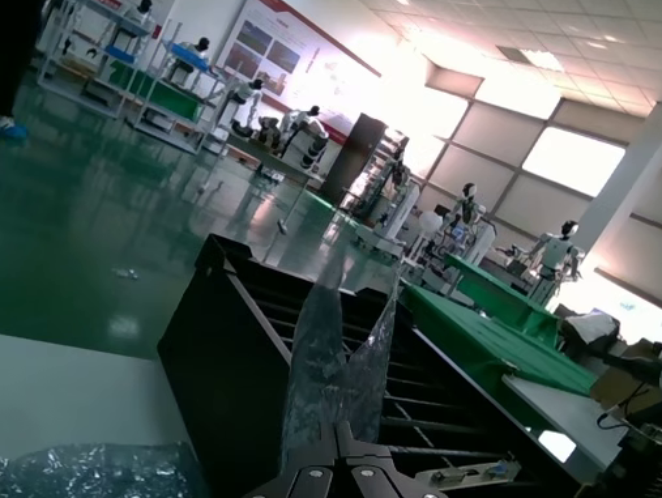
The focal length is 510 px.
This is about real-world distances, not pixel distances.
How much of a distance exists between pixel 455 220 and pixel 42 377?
21.402 ft

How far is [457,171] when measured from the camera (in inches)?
335.78

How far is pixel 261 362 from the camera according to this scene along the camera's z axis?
0.459 meters

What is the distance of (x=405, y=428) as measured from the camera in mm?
498

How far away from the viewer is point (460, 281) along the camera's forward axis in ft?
18.248

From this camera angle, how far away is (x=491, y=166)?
8.205m

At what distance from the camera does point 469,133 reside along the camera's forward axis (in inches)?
337.65

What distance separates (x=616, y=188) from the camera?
21.240ft

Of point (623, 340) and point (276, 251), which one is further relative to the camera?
point (623, 340)

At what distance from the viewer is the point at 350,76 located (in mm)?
8476

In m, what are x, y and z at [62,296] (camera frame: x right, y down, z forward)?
(-1.174, 0.205, 2.189)

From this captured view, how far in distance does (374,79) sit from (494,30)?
7.273ft

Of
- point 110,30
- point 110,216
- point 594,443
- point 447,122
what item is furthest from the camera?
point 447,122

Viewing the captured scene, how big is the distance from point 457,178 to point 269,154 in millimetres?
4347

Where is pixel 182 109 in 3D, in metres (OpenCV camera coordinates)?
(-1.885, -1.767, 6.422)

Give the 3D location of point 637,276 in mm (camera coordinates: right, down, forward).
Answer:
(3835, 344, 6473)

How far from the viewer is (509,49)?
7406 millimetres

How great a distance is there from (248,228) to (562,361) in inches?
126.28

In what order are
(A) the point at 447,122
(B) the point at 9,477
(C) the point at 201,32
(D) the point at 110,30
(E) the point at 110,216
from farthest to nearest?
(A) the point at 447,122 > (C) the point at 201,32 > (D) the point at 110,30 > (E) the point at 110,216 > (B) the point at 9,477

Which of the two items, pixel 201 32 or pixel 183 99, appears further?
pixel 201 32

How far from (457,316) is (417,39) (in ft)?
25.452

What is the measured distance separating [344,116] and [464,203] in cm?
292.8

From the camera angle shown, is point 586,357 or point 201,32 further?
point 201,32
